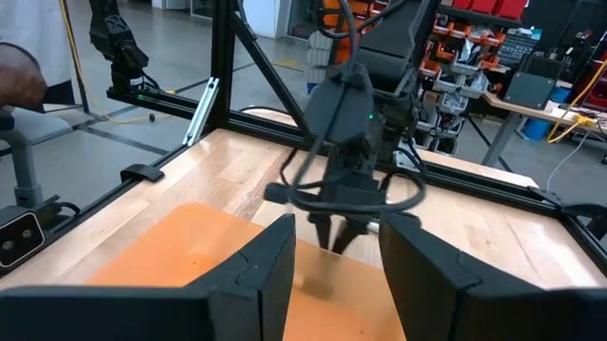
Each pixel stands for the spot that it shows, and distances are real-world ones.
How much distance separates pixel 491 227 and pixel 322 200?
0.369 meters

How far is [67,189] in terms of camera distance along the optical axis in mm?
1617

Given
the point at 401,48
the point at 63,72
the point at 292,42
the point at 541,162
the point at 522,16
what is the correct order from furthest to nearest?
the point at 292,42 → the point at 541,162 → the point at 63,72 → the point at 522,16 → the point at 401,48

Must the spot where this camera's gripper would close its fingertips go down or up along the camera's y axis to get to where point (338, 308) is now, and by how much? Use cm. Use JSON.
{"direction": "down", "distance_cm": 13.1}

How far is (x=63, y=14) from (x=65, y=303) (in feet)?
9.163

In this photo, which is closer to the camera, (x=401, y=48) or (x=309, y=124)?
(x=309, y=124)

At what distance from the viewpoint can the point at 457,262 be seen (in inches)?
2.66

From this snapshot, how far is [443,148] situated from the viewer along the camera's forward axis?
2.202m

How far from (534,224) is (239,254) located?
661mm

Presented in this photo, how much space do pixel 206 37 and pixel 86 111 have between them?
3.164 m

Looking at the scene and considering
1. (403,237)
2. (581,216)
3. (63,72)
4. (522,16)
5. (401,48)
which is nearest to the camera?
(403,237)

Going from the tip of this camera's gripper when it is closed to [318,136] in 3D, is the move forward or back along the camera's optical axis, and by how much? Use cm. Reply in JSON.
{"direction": "forward", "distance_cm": 17.5}

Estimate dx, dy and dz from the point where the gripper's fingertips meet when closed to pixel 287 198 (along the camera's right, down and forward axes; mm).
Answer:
(-31, 14, 264)

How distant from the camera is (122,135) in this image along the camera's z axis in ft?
7.268

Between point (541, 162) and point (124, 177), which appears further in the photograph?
point (541, 162)

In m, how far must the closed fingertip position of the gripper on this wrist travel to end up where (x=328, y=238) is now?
0.293

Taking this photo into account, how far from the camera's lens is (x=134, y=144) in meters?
2.139

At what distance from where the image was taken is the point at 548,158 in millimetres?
3254

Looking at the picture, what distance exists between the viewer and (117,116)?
245.4cm

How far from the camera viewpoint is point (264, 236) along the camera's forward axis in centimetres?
8.3

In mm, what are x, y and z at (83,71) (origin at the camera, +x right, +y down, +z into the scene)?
(-1998, -910, 2743)

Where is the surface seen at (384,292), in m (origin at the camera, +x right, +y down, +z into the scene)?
(0.095, 0.144, 0.365)

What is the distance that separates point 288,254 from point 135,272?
0.313 metres

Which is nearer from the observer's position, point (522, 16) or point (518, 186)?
point (518, 186)

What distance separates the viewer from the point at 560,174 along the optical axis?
9.609 ft

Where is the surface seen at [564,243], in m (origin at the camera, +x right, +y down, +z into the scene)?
(0.449, 0.124, 0.523)

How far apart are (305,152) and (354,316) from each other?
383 mm
